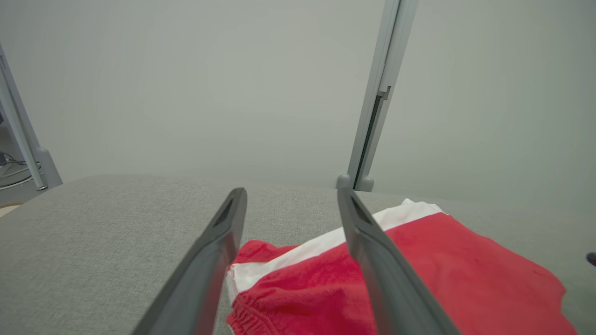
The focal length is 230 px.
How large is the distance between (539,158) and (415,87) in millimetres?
480

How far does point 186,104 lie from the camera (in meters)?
0.624

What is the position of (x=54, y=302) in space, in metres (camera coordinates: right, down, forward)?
(-0.200, 0.104, 0.174)

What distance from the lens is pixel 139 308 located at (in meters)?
0.177

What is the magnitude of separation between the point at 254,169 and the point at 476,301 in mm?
619

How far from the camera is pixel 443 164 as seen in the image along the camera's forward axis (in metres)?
0.695

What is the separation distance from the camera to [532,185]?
72.0cm

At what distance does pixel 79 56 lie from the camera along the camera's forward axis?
0.562 metres

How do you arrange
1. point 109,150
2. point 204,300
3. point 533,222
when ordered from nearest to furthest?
point 204,300
point 533,222
point 109,150

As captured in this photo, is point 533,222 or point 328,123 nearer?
point 533,222

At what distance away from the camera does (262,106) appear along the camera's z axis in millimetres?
626

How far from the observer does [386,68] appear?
0.580m

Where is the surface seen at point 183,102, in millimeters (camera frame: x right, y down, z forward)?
(-315, -203, 622)

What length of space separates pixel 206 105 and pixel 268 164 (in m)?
0.240

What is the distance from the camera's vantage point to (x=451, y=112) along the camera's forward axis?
2.033 ft

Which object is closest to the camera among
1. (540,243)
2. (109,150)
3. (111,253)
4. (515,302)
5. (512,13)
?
(515,302)

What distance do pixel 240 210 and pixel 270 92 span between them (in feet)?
1.876

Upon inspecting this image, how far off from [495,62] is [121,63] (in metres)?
0.951

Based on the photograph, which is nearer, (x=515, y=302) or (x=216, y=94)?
(x=515, y=302)

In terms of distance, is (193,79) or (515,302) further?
(193,79)

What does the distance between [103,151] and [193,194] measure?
23.04 inches

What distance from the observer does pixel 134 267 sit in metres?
0.210

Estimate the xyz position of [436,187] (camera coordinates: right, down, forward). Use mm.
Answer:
(445, 35, 736)
